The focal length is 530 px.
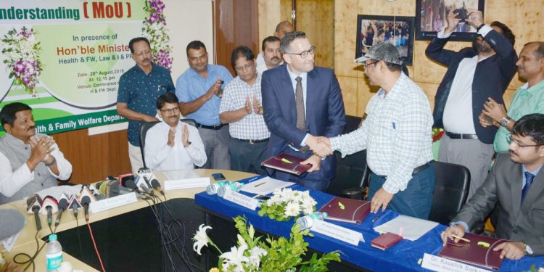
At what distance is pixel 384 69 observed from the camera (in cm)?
306

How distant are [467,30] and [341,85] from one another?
159 cm

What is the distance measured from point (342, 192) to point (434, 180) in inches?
25.8

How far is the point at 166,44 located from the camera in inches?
236

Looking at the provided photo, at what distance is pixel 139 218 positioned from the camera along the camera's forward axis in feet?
11.8

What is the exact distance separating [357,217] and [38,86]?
11.6 ft

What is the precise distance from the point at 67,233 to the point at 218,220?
915mm

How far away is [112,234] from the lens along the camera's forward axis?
3.55 m

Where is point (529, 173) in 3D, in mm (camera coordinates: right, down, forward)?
(1386, 203, 2867)

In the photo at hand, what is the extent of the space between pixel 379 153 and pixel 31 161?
2.34 metres

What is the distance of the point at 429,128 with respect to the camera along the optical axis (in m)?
3.08

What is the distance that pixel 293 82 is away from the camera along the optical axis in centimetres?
381

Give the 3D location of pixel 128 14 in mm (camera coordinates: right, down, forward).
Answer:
(-1521, -1287, 5633)

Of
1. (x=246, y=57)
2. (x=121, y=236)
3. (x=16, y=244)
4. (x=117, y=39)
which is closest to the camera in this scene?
(x=16, y=244)

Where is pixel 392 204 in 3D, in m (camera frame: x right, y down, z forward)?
(0.73, 0.42, 3.26)

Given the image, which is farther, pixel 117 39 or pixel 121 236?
pixel 117 39

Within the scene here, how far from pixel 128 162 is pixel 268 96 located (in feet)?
8.61

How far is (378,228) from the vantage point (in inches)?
111

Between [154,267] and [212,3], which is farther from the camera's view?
[212,3]

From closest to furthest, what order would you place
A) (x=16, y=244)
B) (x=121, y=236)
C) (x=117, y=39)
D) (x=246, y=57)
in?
(x=16, y=244) < (x=121, y=236) < (x=246, y=57) < (x=117, y=39)

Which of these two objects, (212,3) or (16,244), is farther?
(212,3)

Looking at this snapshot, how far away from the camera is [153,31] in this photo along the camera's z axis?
231 inches

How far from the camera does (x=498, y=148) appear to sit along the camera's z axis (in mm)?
4031
